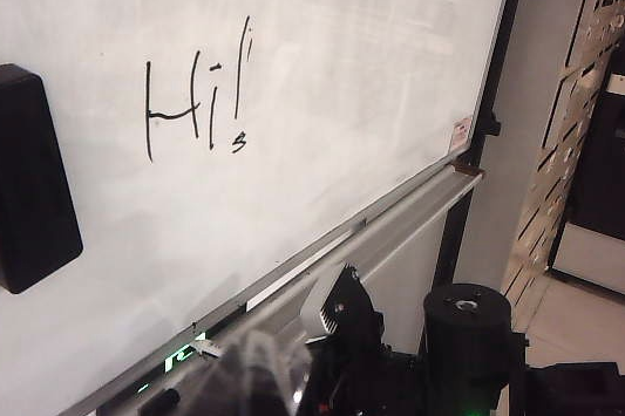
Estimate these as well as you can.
In the pointing direction, the distance still to close between the jaws and the black eraser block near (4,174) is 17.1 centimeters.
Laterally, the black eraser block near (4,174) lies away from the gripper tips by 14.3 centimeters left.
